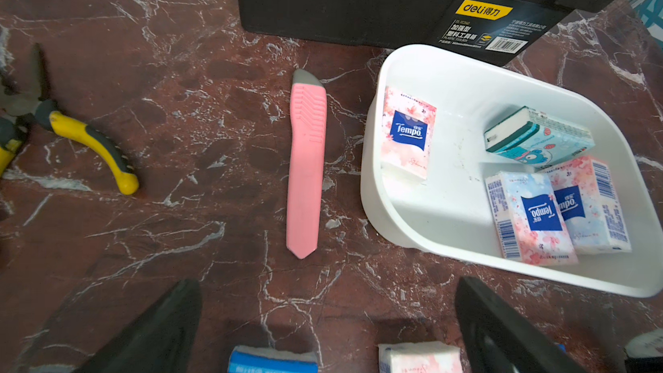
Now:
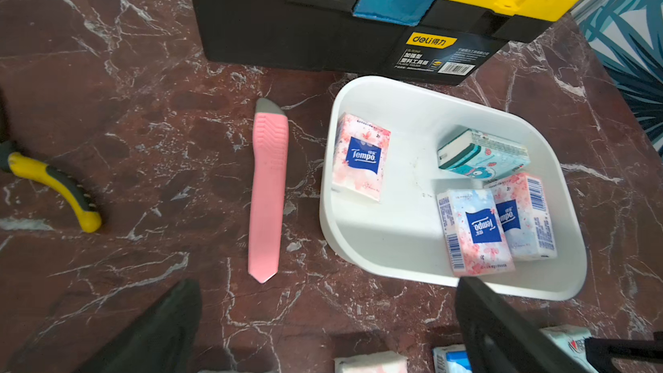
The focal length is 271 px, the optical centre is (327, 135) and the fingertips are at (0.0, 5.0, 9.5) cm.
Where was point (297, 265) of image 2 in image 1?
[337, 243]
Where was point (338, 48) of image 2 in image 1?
[381, 18]
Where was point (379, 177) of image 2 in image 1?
[425, 153]
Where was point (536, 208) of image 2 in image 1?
[604, 195]
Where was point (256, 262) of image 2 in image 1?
[295, 236]
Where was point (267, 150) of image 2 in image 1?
[306, 122]
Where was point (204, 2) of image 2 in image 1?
out of view
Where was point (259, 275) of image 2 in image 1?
[298, 250]
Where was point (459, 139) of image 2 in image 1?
[513, 118]
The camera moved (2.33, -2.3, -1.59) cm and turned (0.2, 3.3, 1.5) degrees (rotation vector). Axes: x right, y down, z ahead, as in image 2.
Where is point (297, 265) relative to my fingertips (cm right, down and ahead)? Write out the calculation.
Same point in image 1: (337, 243)
Lens distortion: small
Corrected for the turn = (337, 243) rotated by (-0.2, -3.3, -1.5) degrees = (324, 244)
Parallax in x = 324 - 297 = 27 px
Pixels from centre = 324 - 327 = -3 px
Depth = (focal length · move right - pixels from centre · move ahead) / parallax = (271 · 2.33 - (-3) · (-1.59)) / 27 = (631.43 - 4.77) / 27 = 626.66 / 27 = 23.2 cm
Right of the camera ≈ -2.5 cm
Down from the camera ≈ 10.4 cm
From the fingertips = (right, down, depth) - fingertips = (-2.5, 10.4, 23.2) - (0.0, 5.0, 9.5) = (-2.5, 5.4, 13.7) cm
Between the fingers? no
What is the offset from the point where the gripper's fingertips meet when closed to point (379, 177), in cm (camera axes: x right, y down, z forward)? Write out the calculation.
Same point in image 1: (425, 153)
Lens distortion: small
Corrected for the turn = (425, 153) rotated by (-0.2, -3.3, -1.5) degrees = (408, 151)
Parallax in x = 408 - 379 = 29 px
Pixels from centre = 408 - 327 = 81 px
Depth = (focal length · move right - pixels from centre · move ahead) / parallax = (271 · 2.33 - 81 · (-1.59)) / 29 = (631.43 - (-128.79)) / 29 = 760.22 / 29 = 26.2 cm
Right of the camera ≈ 5.0 cm
Down from the camera ≈ 3.8 cm
From the fingertips = (right, down, depth) - fingertips = (5.0, 3.8, 26.2) - (0.0, 5.0, 9.5) = (5.0, -1.2, 16.7) cm
Between the fingers? no
